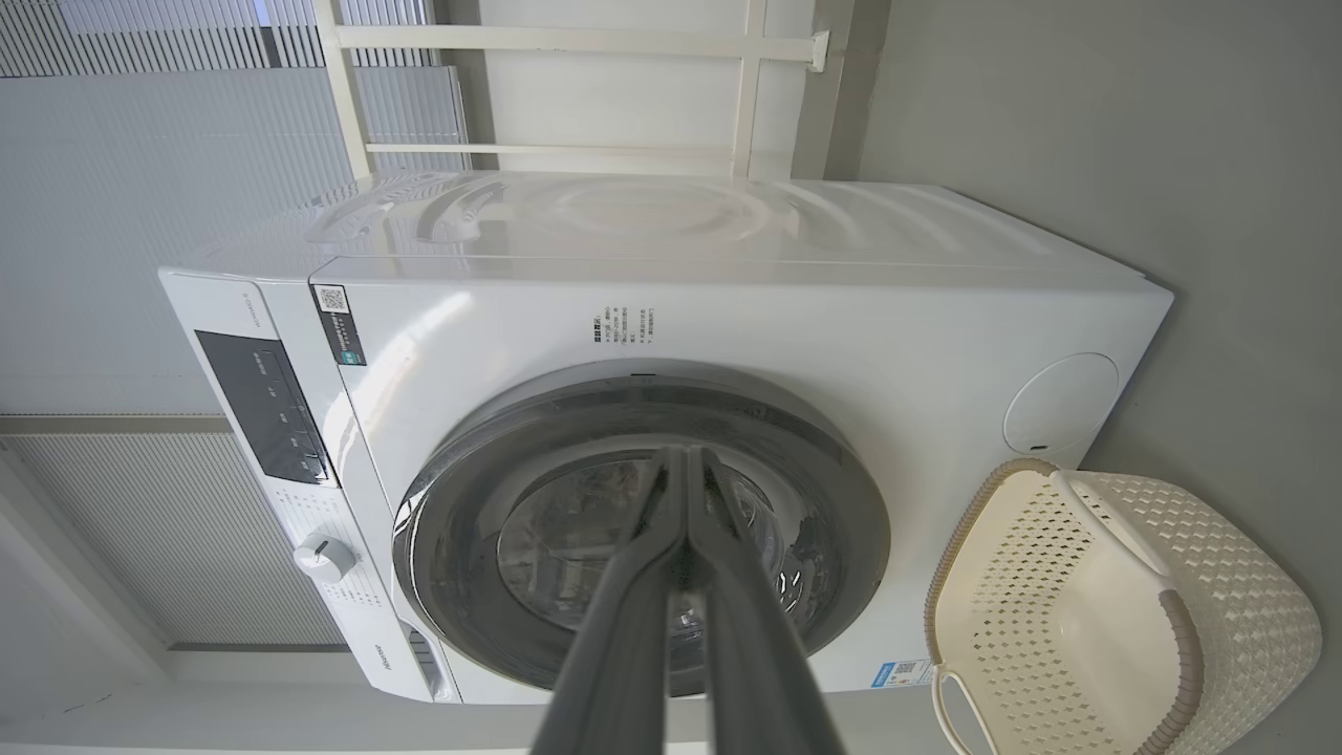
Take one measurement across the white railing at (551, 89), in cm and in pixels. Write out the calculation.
Actual size ≈ 83.1 cm
Edge pixels: (331, 89), (756, 89)
Apparent size = 756 - 331 = 425 px
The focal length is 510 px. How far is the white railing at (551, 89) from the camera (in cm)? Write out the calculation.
Depth = focal length × actual size / apparent size = 510 × 83.1 / 425 = 99.7 cm
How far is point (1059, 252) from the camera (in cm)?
45.8
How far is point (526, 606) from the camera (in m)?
0.549
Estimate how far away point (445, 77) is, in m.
1.025
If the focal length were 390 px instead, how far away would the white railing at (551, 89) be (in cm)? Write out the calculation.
Depth = focal length × actual size / apparent size = 390 × 83.1 / 425 = 76.3 cm
